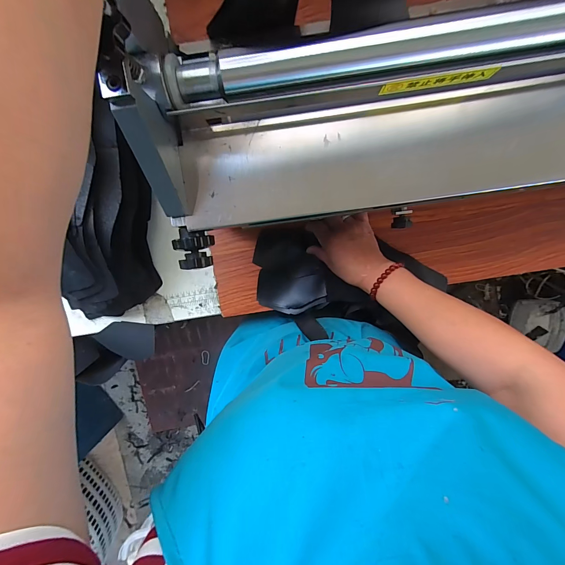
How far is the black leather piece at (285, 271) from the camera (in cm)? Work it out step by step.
Edges: (289, 227), (289, 315)
Actual span ~ 14.1 cm
Apparent span = 315 - 227 = 88 px
Focal length ~ 310 px
Distance from the camera = focal length * actual span / apparent span = 310 * 14.1 / 88 = 49.7 cm
